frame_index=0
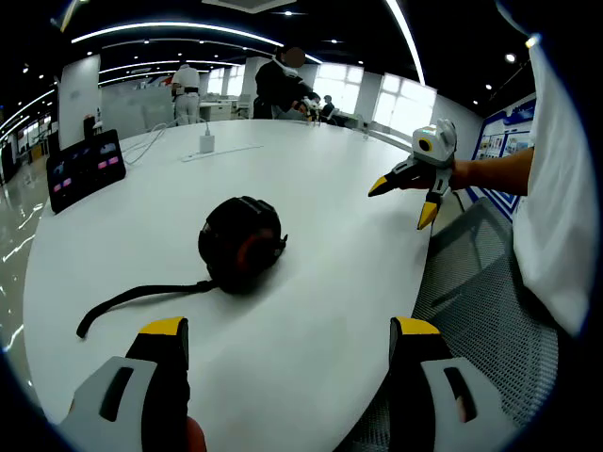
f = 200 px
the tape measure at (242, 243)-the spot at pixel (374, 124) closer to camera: The tape measure at (242, 243).
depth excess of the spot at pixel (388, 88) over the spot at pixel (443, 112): 50 cm.
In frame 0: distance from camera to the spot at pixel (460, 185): 29 cm.
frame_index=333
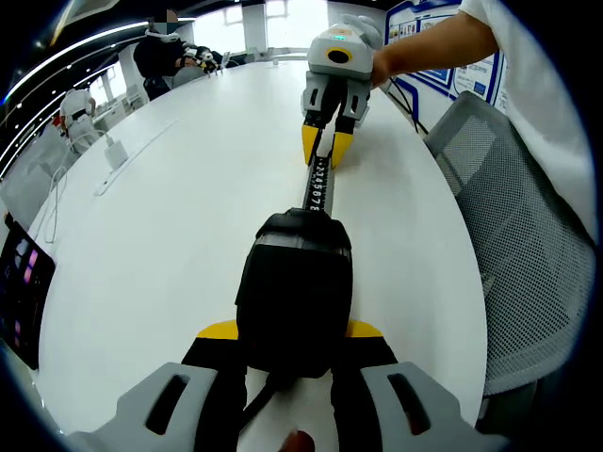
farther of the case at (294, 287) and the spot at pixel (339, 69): The spot at pixel (339, 69).
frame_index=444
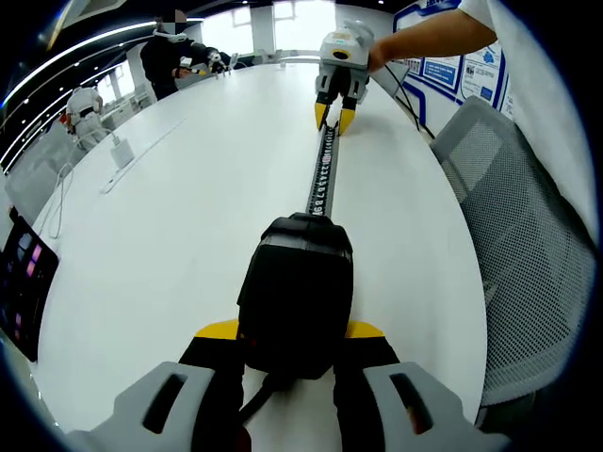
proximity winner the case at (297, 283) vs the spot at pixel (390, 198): The case at (297, 283).
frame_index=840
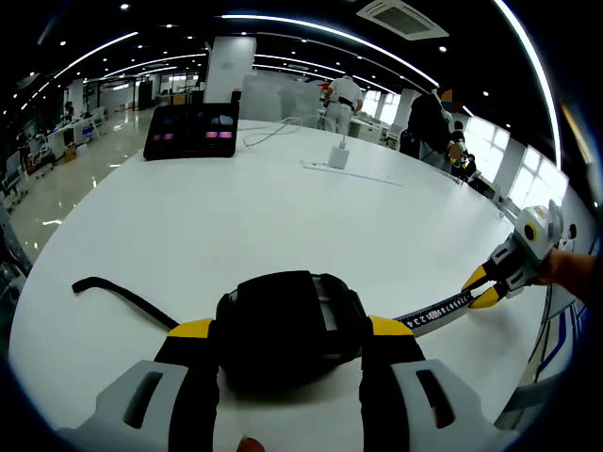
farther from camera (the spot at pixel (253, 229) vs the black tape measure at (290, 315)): The spot at pixel (253, 229).
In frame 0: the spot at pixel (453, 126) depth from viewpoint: 24 cm.
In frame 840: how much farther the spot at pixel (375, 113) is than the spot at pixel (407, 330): 515 cm.
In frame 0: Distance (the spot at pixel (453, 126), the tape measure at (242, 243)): 39 cm.
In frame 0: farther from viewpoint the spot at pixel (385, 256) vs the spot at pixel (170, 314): The spot at pixel (385, 256).
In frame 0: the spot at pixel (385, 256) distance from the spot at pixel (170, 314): 30 cm.
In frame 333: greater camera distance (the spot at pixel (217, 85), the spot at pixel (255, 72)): The spot at pixel (255, 72).
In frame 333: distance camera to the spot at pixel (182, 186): 22 cm.
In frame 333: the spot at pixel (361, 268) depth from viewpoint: 16 cm.
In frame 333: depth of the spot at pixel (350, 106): 21 cm.
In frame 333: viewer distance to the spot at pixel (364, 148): 28 cm.
